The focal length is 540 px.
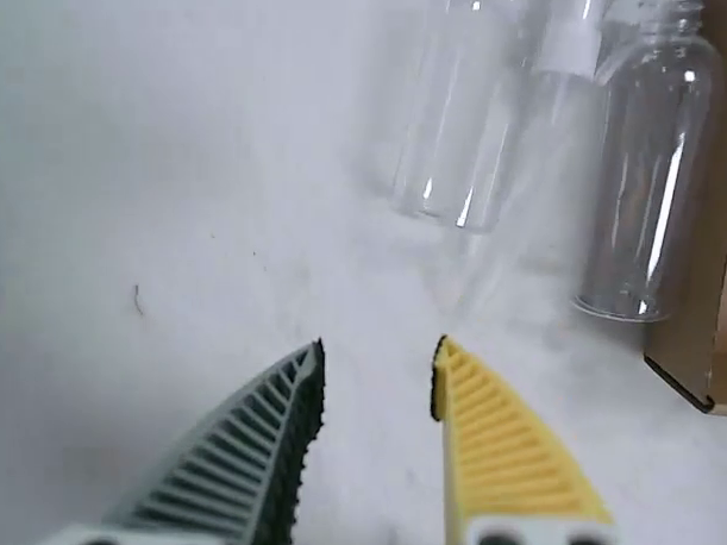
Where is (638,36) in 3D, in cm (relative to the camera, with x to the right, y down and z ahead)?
(10.8, -9.3, 21.1)

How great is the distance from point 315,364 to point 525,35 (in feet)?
0.538

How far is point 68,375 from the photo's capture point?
24.8 cm

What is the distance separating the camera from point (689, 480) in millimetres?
246

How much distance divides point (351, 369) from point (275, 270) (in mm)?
56

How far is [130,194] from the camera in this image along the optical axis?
23.2 centimetres

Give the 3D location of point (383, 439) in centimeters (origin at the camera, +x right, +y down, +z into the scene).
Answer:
(0.9, 7.7, 24.6)

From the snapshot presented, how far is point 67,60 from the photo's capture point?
224mm

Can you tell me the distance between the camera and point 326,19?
0.711 ft

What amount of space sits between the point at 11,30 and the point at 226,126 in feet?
0.318

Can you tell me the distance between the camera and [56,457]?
0.257m

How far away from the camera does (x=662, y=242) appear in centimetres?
20.9

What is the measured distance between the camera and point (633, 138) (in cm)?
21.8

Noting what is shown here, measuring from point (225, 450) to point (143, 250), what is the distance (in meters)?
0.163

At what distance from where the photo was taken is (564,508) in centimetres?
8.2

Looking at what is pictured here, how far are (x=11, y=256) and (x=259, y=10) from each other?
15.2 centimetres

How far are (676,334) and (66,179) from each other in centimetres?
25.6

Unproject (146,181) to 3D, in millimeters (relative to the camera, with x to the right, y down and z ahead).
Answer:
(-92, -39, 231)
